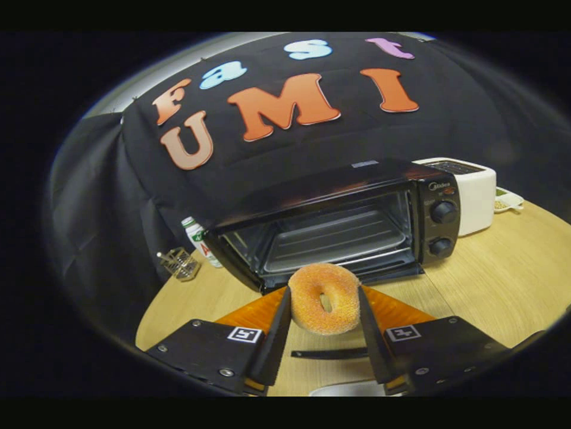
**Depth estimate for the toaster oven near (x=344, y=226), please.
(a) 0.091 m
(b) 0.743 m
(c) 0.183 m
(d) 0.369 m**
d

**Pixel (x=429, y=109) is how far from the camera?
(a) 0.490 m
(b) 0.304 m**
a

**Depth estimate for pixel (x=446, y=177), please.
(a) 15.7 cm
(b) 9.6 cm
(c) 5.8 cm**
a

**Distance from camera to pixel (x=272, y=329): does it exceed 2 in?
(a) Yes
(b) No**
a

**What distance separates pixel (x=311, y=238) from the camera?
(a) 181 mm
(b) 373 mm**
b

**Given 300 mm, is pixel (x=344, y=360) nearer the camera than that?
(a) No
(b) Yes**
b

